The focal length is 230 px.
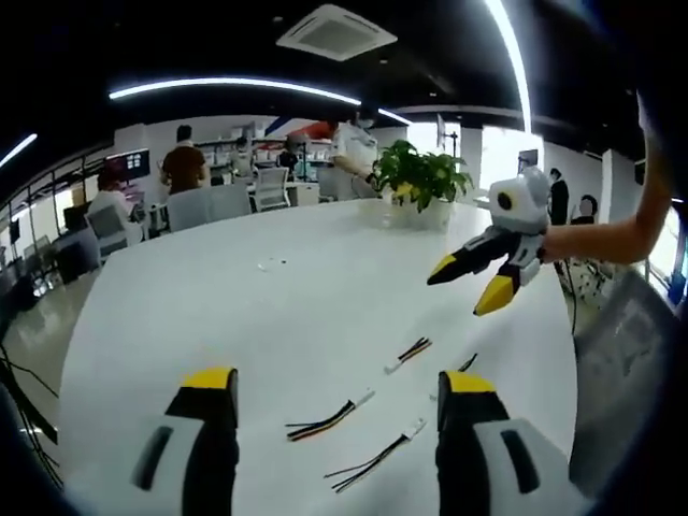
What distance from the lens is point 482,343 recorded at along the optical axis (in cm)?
25.5

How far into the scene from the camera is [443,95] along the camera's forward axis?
3.438 metres

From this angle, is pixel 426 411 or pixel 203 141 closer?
pixel 426 411

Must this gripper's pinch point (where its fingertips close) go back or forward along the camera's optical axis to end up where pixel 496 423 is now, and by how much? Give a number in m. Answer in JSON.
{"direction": "back", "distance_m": 0.075}

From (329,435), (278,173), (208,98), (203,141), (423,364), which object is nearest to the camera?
(329,435)

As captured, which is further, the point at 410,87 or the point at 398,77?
the point at 410,87

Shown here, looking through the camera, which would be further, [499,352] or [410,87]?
[410,87]

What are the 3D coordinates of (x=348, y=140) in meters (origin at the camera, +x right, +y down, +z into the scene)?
(0.038, -0.835, 1.327)

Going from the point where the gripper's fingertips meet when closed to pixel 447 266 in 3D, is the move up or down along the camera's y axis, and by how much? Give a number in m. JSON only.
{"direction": "up", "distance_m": 0.052}

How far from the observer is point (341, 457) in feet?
0.443

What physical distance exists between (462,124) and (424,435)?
6.317 metres

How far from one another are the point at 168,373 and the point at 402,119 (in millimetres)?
6615

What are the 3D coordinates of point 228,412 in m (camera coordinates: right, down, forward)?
(-0.047, 0.059, 0.070)

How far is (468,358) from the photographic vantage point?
0.233m

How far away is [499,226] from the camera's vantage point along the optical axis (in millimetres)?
248

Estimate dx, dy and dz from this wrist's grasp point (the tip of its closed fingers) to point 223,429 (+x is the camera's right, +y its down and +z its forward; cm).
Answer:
(-4.3, 1.2, -6.3)

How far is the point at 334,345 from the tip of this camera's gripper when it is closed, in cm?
14.6

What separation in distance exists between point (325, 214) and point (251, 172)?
4052 mm

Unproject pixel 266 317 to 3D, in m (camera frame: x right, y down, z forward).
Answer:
(-0.110, 0.072, 0.307)

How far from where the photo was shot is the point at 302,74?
3.119m

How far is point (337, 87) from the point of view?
3753 mm

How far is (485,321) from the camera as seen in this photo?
29.7 cm

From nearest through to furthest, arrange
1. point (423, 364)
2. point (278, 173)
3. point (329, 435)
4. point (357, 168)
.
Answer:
point (329, 435) < point (423, 364) < point (357, 168) < point (278, 173)

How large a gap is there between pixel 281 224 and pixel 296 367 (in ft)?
2.194

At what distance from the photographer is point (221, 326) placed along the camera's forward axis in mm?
281

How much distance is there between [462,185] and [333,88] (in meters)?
4.793

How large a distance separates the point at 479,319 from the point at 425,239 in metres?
0.415
